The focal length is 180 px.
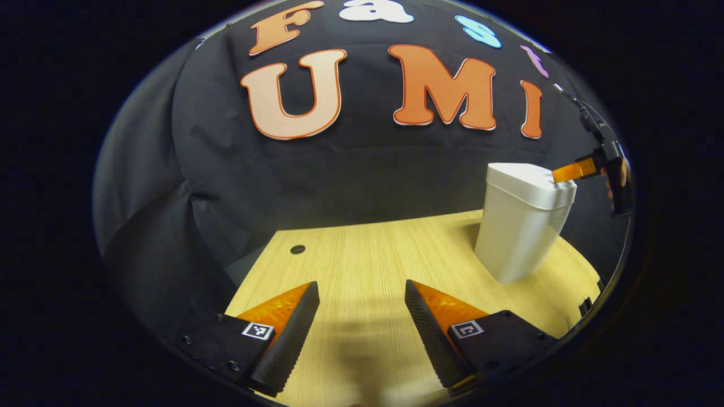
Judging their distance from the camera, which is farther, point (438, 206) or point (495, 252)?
point (438, 206)

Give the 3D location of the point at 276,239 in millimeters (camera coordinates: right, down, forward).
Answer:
(-285, 121, 552)

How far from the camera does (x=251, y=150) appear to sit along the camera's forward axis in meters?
0.429

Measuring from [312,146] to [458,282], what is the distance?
20.11 inches

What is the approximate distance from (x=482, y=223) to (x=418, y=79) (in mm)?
433

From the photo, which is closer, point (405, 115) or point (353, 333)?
point (353, 333)

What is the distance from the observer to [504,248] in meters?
0.257

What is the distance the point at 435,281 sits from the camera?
332 mm

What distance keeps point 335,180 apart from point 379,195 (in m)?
0.140

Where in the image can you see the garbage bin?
(523, 226)

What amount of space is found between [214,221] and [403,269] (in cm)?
60.8

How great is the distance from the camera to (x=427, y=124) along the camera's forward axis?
1.359ft

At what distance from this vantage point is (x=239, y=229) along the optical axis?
0.529m

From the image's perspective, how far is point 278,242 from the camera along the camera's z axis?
0.537 m

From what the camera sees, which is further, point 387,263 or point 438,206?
point 438,206

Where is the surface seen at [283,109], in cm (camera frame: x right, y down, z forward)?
(-20.1, -28.9, 37.2)

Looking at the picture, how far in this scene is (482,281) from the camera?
294 mm

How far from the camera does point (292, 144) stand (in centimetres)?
43.4
